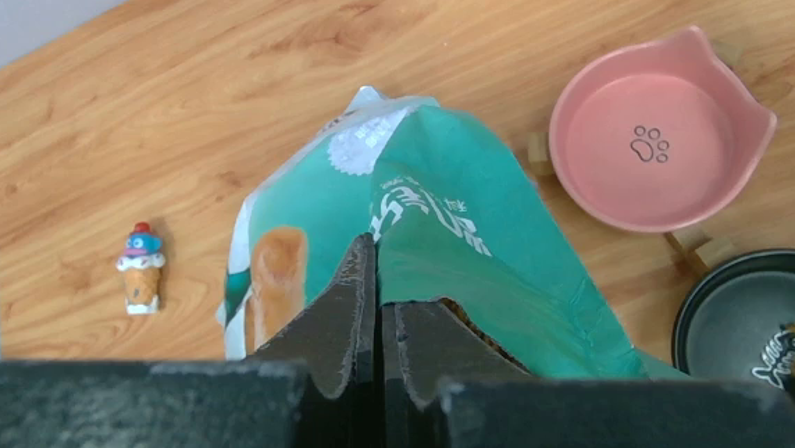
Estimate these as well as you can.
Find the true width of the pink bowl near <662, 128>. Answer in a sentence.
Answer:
The breadth of the pink bowl near <662, 128> is about 12.5 cm.
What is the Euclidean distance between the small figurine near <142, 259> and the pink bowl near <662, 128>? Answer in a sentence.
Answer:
The actual distance between the small figurine near <142, 259> and the pink bowl near <662, 128> is close to 42.6 cm.
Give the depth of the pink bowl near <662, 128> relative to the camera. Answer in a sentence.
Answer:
The range from the camera to the pink bowl near <662, 128> is 41.1 cm.
